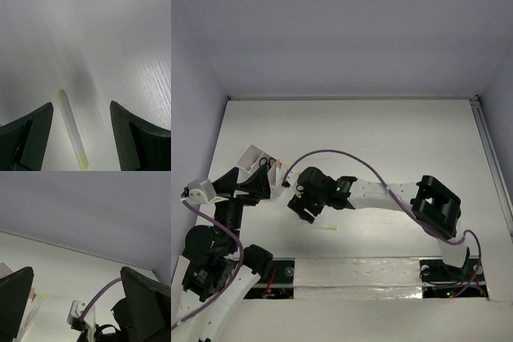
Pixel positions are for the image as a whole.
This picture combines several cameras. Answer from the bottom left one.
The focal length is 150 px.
finger-to-yellow-ended pen at (36, 303) gap - 296 mm
